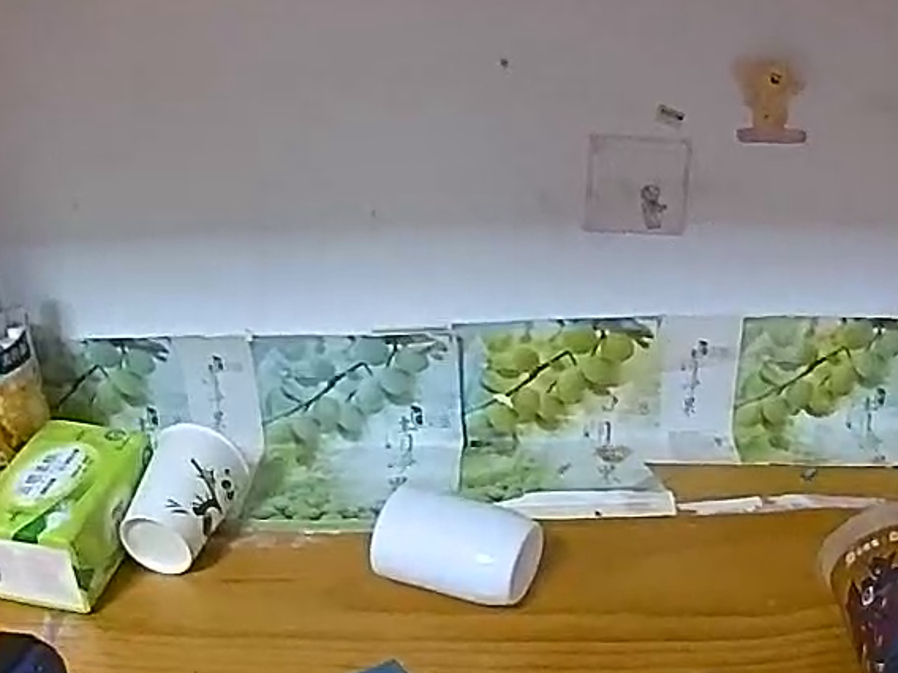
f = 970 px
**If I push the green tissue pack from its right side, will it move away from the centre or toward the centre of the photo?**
Away from the centre.

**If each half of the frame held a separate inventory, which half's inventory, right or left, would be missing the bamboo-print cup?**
Right.

